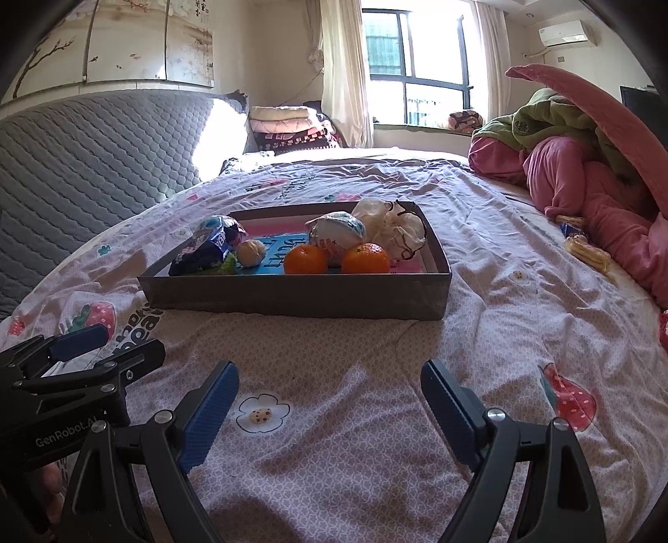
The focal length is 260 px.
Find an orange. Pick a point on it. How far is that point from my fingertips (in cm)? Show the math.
Where the fingertips would meet: pixel (333, 363), depth ≈ 12.9 cm
Orange: pixel (363, 259), depth ≈ 19.9 cm
Ahead = object depth - fingertip depth = 19.9 - 12.9 = 7.0 cm
Right of the fingertips ≈ 2.3 cm
Down from the fingertips ≈ -6.3 cm
Total distance = √(ahead² + right² + down²) = √(7.0² + 2.3² + (-6.3)²) = 9.7 cm
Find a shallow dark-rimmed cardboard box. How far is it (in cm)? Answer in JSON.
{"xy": [418, 296], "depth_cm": 17.7}
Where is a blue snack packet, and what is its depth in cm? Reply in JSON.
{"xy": [216, 236], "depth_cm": 24.2}
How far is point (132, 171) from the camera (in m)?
0.655
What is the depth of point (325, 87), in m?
2.048
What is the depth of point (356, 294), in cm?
18.3
